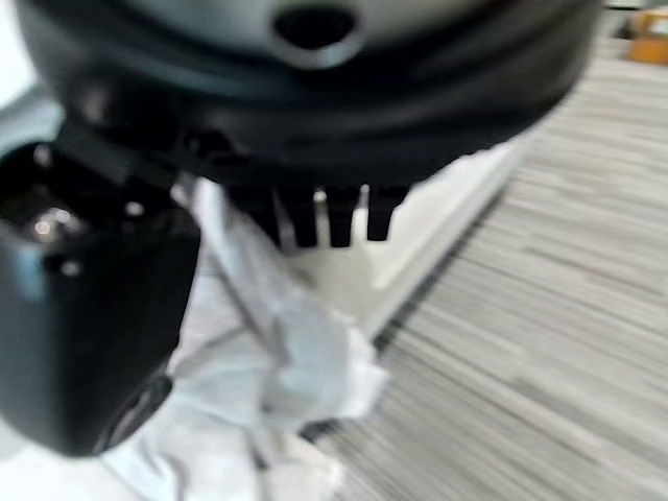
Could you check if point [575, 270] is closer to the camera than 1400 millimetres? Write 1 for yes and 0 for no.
1

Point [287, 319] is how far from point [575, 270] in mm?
781 millimetres

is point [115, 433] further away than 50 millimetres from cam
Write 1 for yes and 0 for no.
1

